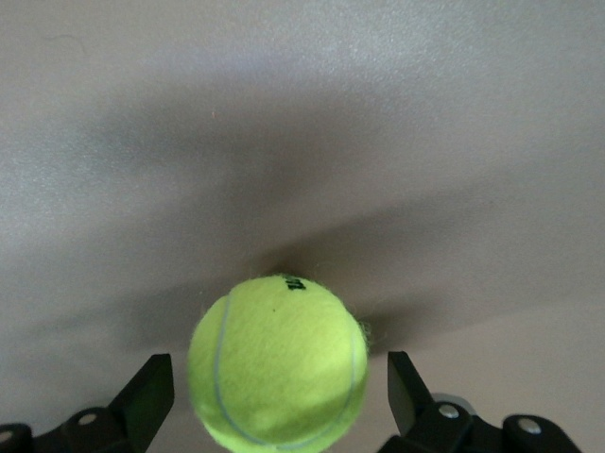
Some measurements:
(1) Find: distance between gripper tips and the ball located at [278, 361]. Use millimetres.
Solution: 51 mm
